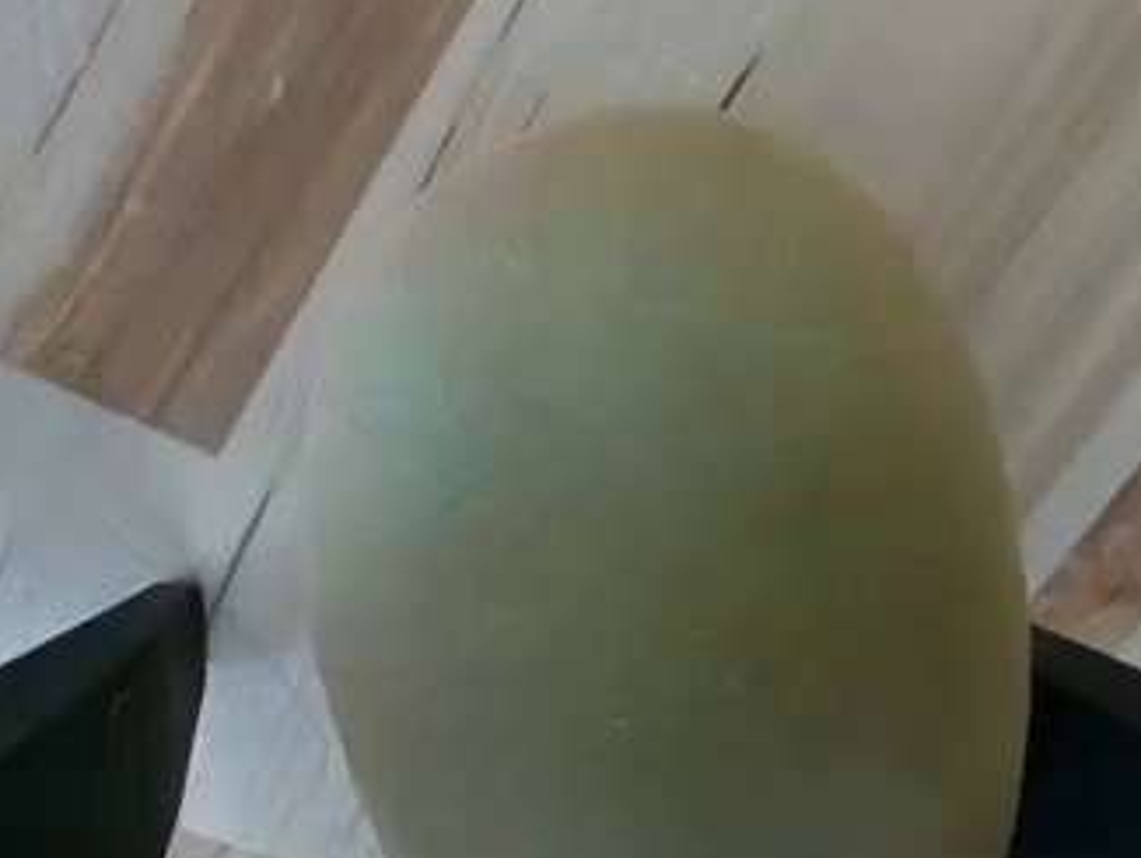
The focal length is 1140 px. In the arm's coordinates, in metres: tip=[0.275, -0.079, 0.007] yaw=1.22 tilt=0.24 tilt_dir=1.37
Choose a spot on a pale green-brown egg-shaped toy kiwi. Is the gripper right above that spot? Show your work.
Pale green-brown egg-shaped toy kiwi: pixel (666, 576)
Spot straight below the gripper: (549, 654)
Offset right in the image ≈ -0.005 m (measured in the arm's xy plane; from this camera angle, the point appears right of the landing spot)
Offset up in the image ≈ 0.024 m
Image right, in the arm's axes = (cos(yaw), sin(yaw)) = (cos(1.22), sin(1.22)) = (0.344, 0.939)
Image up, in the arm's axes = (-sin(yaw), cos(yaw)) = (-0.939, 0.344)
Move = offset right × image right + offset up × image up = -0.005 × (0.344, 0.939) + 0.024 × (-0.939, 0.344) = (-0.024, 0.004) m
New position = tip + move = (0.275, -0.079) + (-0.024, 0.004) = (0.251, -0.075) m
Length of the move = √((-0.024)² + 0.004²) = 0.024 m
Lined up (within 0.02 m)? 0.024 ≥ 0.02, so no
